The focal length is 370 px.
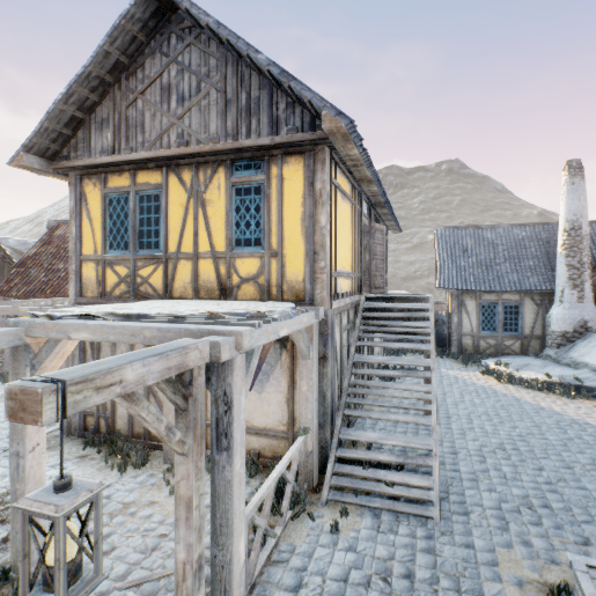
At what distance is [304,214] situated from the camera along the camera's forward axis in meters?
6.61

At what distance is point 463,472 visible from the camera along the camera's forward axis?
22.4 ft

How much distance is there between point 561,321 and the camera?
13.8 m

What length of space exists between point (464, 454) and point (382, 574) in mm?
3755

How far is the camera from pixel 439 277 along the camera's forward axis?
53.4 feet

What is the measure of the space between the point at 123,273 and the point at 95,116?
3335mm

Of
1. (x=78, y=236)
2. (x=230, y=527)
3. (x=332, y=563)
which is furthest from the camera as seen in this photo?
(x=78, y=236)

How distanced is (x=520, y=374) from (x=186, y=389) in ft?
42.1

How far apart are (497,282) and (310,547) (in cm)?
1384

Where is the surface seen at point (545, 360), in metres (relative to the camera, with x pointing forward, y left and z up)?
(13.69, -9.30, -2.29)

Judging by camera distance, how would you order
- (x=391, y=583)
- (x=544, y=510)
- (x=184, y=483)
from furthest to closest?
(x=544, y=510) > (x=391, y=583) > (x=184, y=483)

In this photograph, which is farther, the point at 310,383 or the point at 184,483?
the point at 310,383

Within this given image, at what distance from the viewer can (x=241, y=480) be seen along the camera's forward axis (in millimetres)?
3887

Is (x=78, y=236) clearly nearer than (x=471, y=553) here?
No

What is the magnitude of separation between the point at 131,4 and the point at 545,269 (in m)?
16.6

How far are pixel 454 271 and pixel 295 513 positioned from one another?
1355 cm

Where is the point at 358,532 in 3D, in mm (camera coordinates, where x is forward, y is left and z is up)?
(5320, -851, -3239)

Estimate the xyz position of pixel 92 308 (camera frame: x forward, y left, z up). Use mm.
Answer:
(5533, 2989, -125)

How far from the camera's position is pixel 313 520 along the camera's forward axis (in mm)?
5580

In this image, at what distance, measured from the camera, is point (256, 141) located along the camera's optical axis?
21.4 feet

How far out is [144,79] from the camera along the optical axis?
23.8 feet

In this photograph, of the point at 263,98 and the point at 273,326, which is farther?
the point at 263,98

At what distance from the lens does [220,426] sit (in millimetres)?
3748
